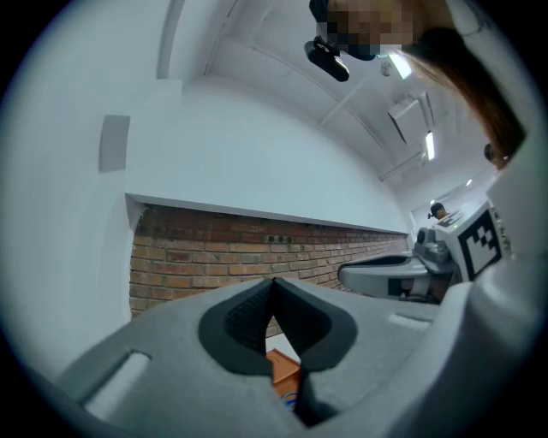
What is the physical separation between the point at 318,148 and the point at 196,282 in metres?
1.629

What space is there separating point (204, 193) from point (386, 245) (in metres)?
2.787

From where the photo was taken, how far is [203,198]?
0.520 meters

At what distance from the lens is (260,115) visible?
1011mm

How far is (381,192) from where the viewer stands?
236.7 cm

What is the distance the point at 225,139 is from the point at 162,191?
0.489 m

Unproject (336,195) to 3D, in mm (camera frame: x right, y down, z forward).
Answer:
(569, -201, 1106)

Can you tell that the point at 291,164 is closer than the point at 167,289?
No

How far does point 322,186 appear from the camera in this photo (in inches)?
40.87

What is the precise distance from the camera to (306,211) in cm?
81.5

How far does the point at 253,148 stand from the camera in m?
0.789

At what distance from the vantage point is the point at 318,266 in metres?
0.896

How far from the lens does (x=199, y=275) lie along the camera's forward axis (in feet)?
1.728

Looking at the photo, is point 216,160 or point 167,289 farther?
point 216,160

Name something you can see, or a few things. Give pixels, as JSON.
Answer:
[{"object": "box", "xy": [283, 369]}]

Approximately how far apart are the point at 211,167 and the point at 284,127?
3.101 feet

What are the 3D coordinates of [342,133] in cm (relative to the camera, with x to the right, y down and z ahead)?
(130.5, -160.3, 205.0)

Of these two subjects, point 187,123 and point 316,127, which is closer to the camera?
point 187,123
